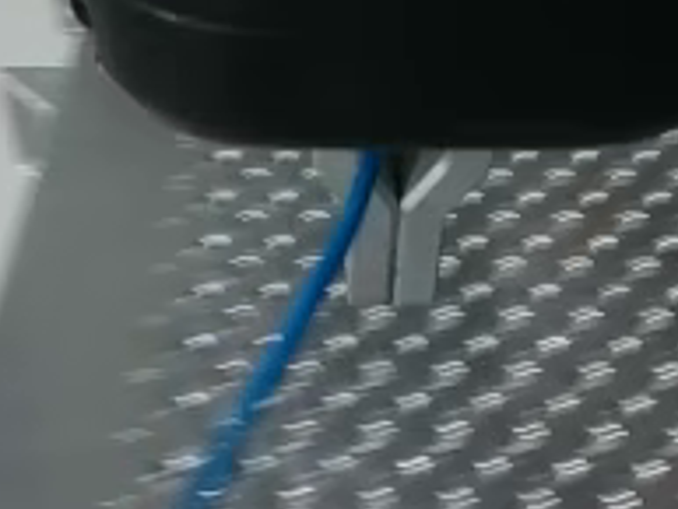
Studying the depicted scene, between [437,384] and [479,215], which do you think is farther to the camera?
[479,215]

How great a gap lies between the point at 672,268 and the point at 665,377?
1.62 inches

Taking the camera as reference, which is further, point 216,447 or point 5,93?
point 5,93

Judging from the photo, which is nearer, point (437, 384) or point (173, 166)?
point (437, 384)

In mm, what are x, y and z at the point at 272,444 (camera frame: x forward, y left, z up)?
(280, 17, -50)

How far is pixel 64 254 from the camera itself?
326 mm

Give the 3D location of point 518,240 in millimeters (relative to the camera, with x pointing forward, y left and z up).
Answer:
(331, -55, 4)

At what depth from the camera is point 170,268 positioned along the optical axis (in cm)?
32.2

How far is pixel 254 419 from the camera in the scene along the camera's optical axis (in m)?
0.28

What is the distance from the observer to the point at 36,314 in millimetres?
310

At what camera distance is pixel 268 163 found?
354mm

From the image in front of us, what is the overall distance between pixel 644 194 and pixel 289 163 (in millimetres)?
115

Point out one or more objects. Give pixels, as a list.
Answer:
- blue cable (268, 380)

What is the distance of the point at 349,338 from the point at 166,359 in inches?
2.04

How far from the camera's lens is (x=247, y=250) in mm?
327

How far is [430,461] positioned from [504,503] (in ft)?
0.07

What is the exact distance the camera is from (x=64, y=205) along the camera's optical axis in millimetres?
340

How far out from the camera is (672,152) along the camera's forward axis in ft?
1.18
